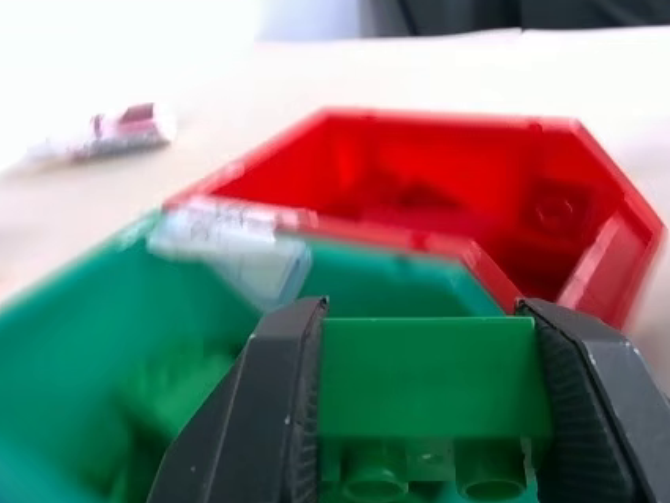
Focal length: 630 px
Input: Which one is more in the foreground, pixel [629, 210] or the green block at [426, 379]?
(a) pixel [629, 210]
(b) the green block at [426, 379]
Output: (b)
Input: In three-dimensional space, how far apart are the green block at [426, 379] and pixel [294, 260]?
(a) 131 millimetres
(b) 77 millimetres
Output: (a)
Input: What's the range from the camera to the pale label at [230, 238]?
(a) 231 millimetres
(b) 356 millimetres
(c) 549 millimetres
Output: (a)
Input: Camera-to-pixel [539, 134] range?
(a) 270 millimetres
(b) 134 millimetres
Output: (a)
